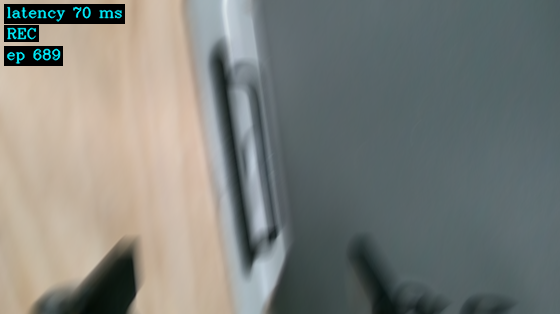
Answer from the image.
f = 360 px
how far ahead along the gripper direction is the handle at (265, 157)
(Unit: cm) roughly 15 cm
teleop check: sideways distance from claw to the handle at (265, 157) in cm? right by 1 cm
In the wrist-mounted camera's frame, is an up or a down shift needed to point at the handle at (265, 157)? up
